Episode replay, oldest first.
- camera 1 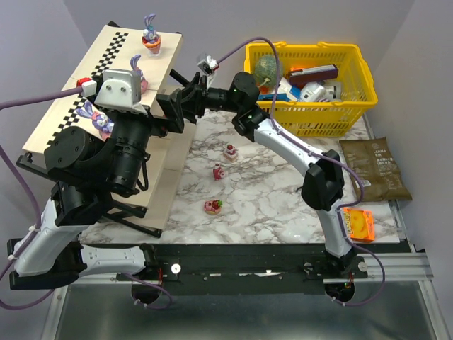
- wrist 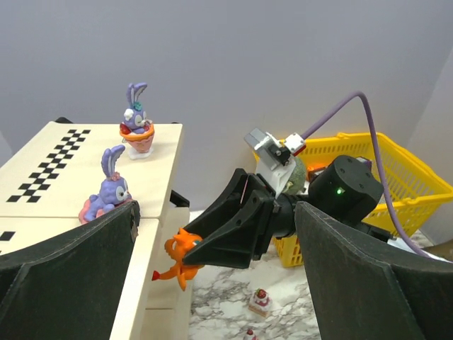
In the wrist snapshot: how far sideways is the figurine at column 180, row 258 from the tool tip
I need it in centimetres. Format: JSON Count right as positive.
{"right_cm": -5.1}
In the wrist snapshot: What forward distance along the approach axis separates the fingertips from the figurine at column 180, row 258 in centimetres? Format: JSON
{"value_cm": 5.4}
